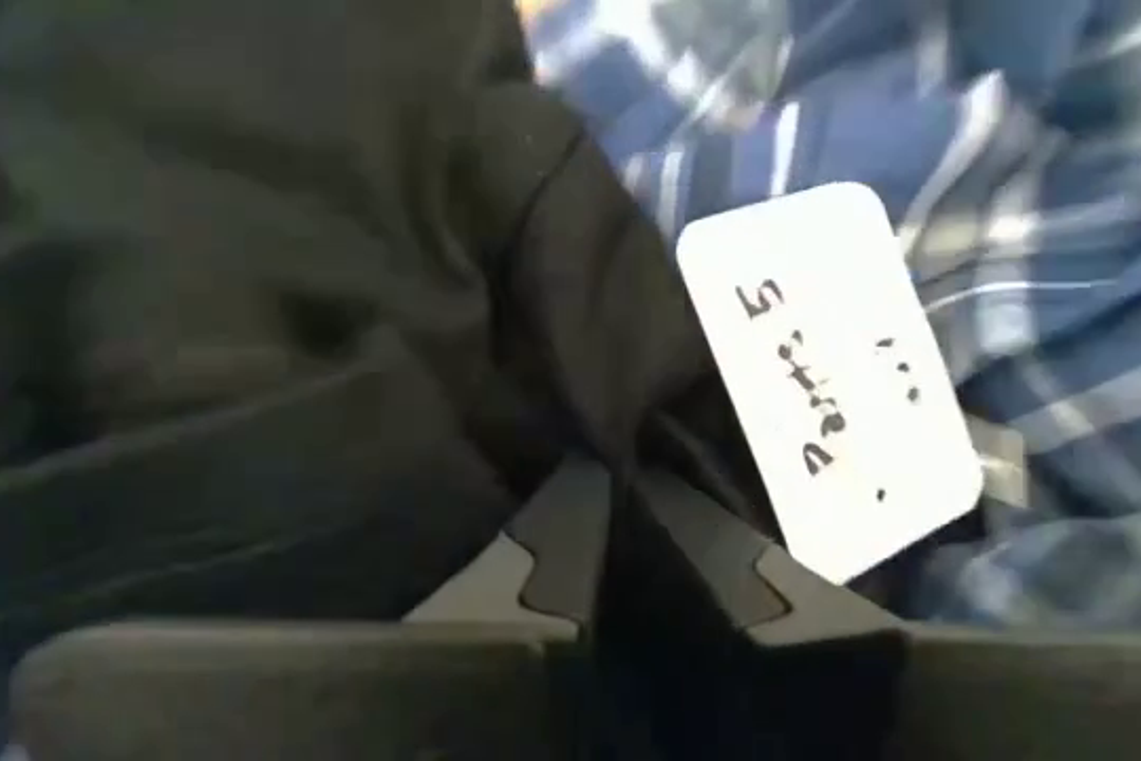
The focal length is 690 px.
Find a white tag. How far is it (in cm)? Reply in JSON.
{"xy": [814, 324], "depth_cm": 10.8}
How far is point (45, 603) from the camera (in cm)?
9.7
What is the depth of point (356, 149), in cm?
11.2
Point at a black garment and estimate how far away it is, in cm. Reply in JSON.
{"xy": [279, 286], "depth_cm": 10.8}
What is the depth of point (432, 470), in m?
0.11
